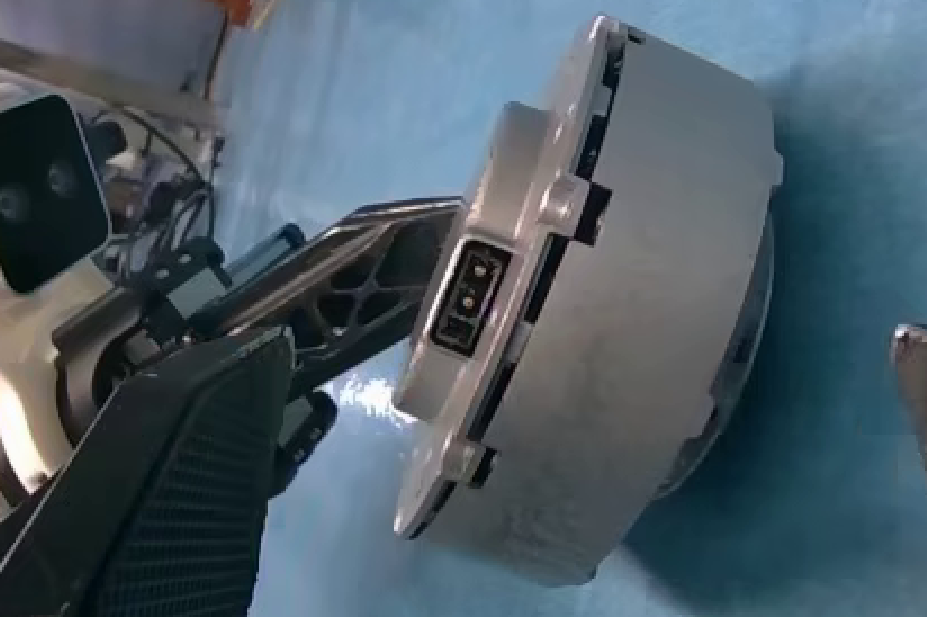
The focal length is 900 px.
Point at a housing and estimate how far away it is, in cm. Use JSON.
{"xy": [649, 325], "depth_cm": 11.5}
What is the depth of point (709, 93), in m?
0.128
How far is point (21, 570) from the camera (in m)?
0.060
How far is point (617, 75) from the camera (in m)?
0.125
